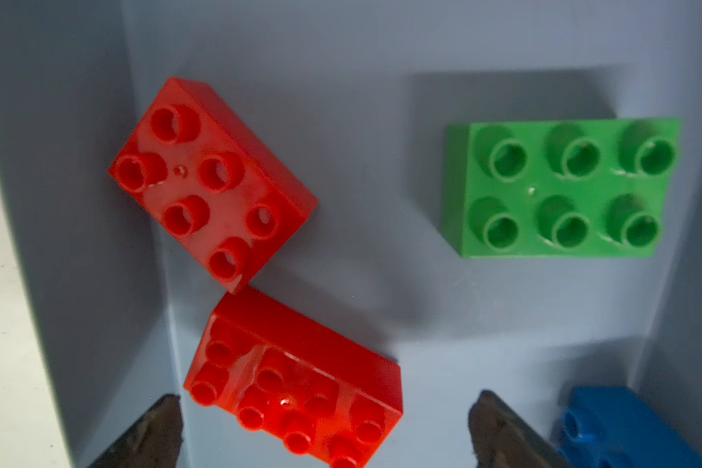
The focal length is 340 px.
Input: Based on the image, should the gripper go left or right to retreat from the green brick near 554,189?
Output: left
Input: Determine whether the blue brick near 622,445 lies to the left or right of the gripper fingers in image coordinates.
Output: right
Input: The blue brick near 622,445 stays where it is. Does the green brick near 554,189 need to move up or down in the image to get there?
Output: down
